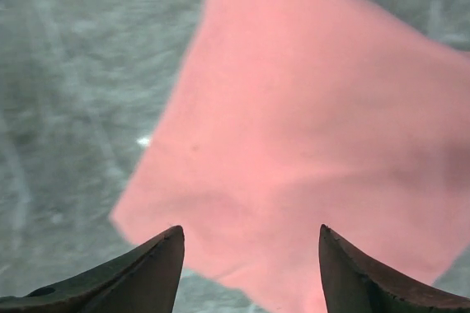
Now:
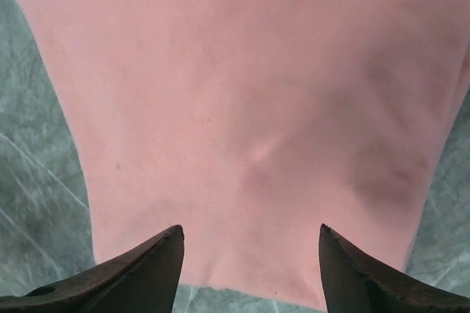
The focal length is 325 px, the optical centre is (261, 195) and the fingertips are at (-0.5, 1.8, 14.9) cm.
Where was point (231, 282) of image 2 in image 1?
[248, 286]
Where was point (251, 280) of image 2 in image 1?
[266, 290]
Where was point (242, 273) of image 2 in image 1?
[262, 281]
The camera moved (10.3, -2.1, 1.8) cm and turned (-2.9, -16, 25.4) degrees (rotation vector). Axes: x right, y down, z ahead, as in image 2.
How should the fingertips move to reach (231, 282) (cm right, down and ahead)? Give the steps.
Same point in image 1: (248, 286)
Lens distortion: small
Corrected for the turn = (248, 286) rotated by (2.9, 16, -25.4) degrees = (376, 249)
Disparity in x = 376 - 231 = 145 px
Pixels from centre = 376 - 261 = 115 px
Depth = (focal length × move right - pixels from centre × move ahead) / disparity = (325 × 10.3 - 115 × 1.8) / 145 = (3347.5 - 207) / 145 = 3140.5 / 145 = 21.7 cm
Right of the camera = (x - centre x) × depth / focal length = (231 - 261) × 21.7 / 325 = -2.0 cm
Down from the camera = (y - centre y) × depth / focal length = (282 - 195) × 21.7 / 325 = 5.8 cm
Offset = (right, down, depth) - fingertips = (-2.0, 5.8, 21.7) - (-0.5, 1.8, 14.9) = (-1.5, 4.0, 6.8) cm
Between the fingers? no
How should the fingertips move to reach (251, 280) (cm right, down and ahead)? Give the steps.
Same point in image 1: (266, 290)
Lens distortion: small
Corrected for the turn = (266, 290) rotated by (2.9, 16, -25.4) degrees = (396, 246)
Disparity in x = 396 - 251 = 145 px
Pixels from centre = 396 - 261 = 135 px
Depth = (focal length × move right - pixels from centre × move ahead) / disparity = (325 × 10.3 - 135 × 1.8) / 145 = (3347.5 - 243) / 145 = 3104.5 / 145 = 21.4 cm
Right of the camera = (x - centre x) × depth / focal length = (251 - 261) × 21.4 / 325 = -0.7 cm
Down from the camera = (y - centre y) × depth / focal length = (280 - 195) × 21.4 / 325 = 5.6 cm
Offset = (right, down, depth) - fingertips = (-0.7, 5.6, 21.4) - (-0.5, 1.8, 14.9) = (-0.2, 3.8, 6.5) cm
Between the fingers? no
